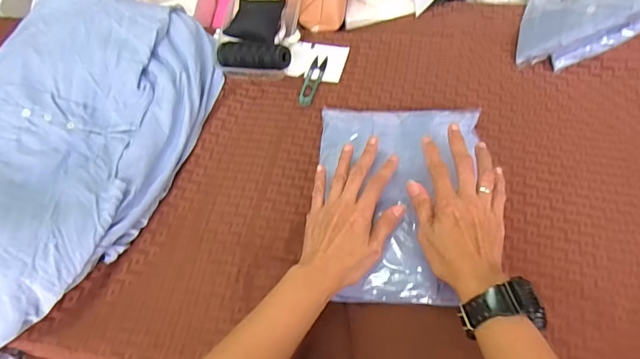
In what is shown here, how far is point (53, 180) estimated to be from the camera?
54.2 centimetres

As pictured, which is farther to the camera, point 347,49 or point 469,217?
point 347,49

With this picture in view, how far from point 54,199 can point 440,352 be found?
472 millimetres

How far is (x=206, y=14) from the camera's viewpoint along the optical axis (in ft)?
2.83

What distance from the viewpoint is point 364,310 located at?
1.543 ft

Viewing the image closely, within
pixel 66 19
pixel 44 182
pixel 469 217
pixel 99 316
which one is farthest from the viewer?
pixel 66 19

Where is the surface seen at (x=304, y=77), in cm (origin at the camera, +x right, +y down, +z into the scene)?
(-2.4, -15.9, 66.8)

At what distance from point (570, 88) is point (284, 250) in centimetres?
47.1

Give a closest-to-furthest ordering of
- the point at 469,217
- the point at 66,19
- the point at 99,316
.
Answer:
the point at 469,217, the point at 99,316, the point at 66,19

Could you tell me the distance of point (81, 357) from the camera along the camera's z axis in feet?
1.52

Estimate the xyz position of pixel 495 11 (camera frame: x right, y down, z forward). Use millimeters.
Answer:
(280, -267, 686)

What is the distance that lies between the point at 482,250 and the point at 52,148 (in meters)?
0.55

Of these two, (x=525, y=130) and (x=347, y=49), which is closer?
(x=525, y=130)

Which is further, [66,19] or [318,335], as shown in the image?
[66,19]

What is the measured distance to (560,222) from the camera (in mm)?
513

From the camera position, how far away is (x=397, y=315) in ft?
1.52

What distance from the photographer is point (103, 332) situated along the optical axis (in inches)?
18.73

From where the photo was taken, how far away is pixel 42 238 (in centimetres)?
46.2

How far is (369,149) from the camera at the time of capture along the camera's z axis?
510 millimetres

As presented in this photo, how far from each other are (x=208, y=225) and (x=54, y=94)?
28.9 centimetres

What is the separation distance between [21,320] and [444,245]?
448 mm

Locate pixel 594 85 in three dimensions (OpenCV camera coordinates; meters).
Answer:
(0.395, -0.135, 0.617)

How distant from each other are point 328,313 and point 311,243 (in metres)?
0.08
